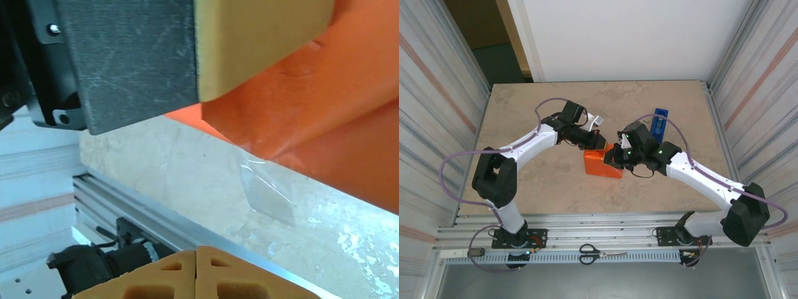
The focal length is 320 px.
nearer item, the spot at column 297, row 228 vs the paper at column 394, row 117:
the paper at column 394, row 117
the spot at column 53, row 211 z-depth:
70.0cm
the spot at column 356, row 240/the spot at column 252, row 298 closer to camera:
the spot at column 252, row 298
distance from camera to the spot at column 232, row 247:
35.3cm
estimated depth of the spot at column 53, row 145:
66.9cm
